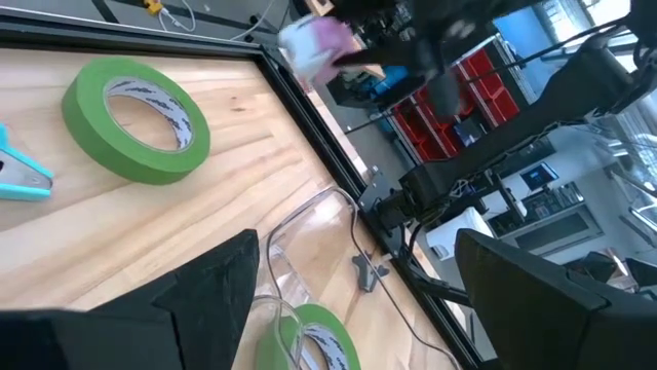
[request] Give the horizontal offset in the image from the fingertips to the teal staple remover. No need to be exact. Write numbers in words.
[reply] left by eight inches
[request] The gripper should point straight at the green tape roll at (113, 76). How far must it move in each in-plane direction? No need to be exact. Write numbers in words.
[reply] left by eight inches; up by two inches
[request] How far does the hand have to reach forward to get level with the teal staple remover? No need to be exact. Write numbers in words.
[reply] four inches
